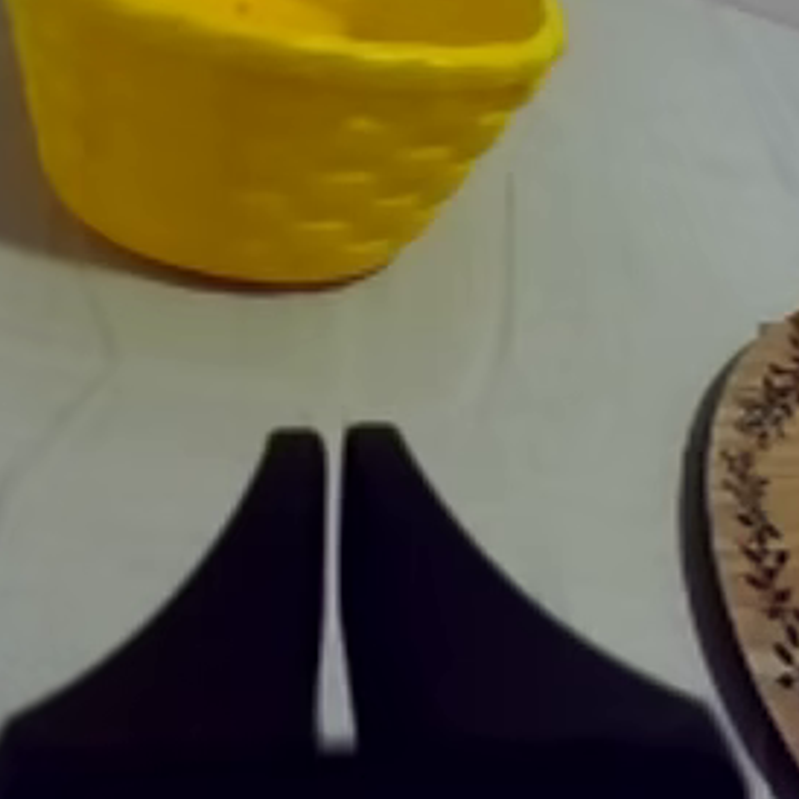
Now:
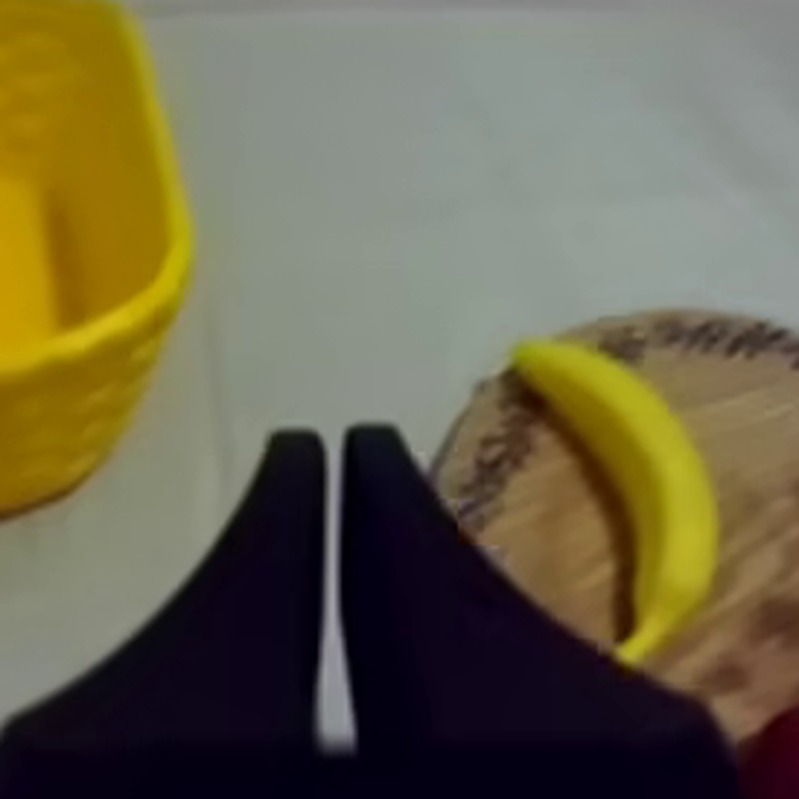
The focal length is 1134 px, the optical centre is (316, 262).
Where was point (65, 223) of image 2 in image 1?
hidden
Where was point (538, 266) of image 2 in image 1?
out of view
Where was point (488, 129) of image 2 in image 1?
[783, 123]
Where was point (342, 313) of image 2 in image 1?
[635, 225]
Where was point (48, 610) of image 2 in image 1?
[285, 397]
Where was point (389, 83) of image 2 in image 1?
[693, 57]
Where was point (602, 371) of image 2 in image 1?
out of view
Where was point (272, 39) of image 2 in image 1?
out of view
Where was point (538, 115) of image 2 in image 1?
out of view
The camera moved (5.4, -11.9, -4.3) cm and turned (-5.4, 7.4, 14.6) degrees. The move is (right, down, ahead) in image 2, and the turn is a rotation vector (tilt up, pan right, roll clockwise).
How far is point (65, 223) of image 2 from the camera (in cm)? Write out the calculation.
In image 1: hidden, so can't triangulate
Estimated depth ≈ 54.6 cm
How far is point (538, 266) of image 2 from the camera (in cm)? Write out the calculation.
In image 1: out of view, so can't triangulate
Estimated depth ≈ 60.8 cm
